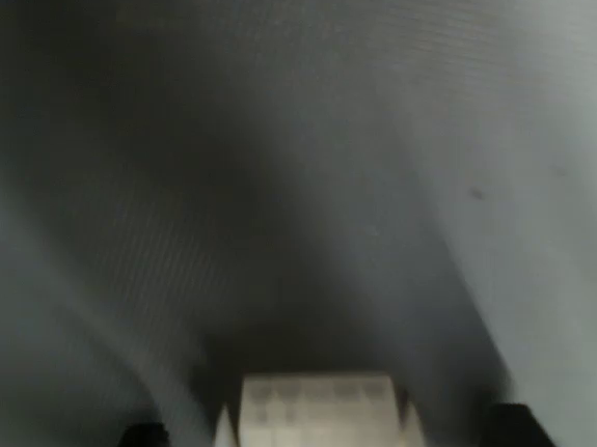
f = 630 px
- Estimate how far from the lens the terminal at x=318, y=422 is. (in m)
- Roughly 0.094m
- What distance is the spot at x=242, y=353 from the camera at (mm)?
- Roughly 99mm
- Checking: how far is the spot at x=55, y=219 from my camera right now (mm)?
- Roughly 87mm
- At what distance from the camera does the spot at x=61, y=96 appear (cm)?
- Roughly 7.8cm
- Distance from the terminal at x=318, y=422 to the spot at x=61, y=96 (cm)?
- Roughly 5.8cm
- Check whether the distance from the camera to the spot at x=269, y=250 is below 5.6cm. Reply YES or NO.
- NO
